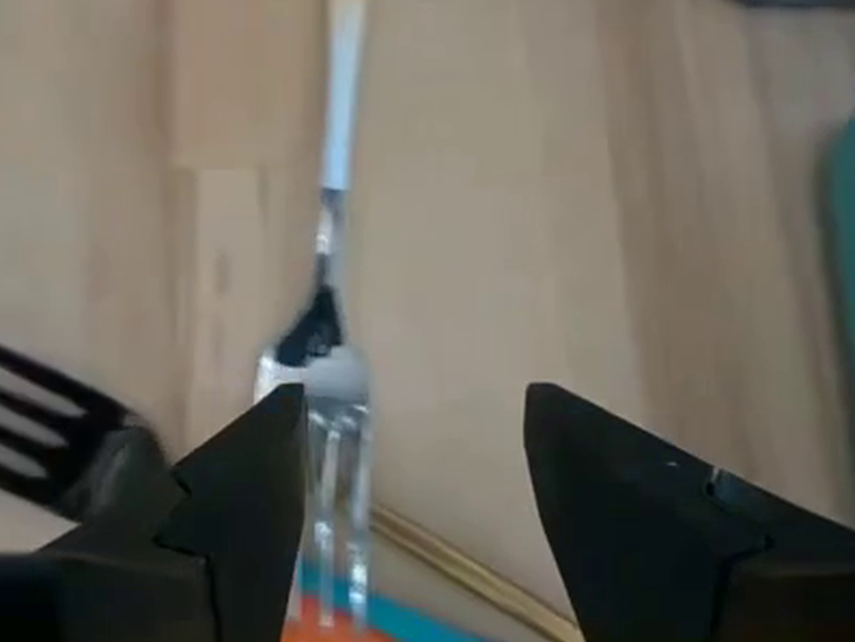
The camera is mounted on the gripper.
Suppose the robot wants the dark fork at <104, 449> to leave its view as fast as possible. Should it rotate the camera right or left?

Right

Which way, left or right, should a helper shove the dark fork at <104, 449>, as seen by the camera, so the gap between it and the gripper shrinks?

Right

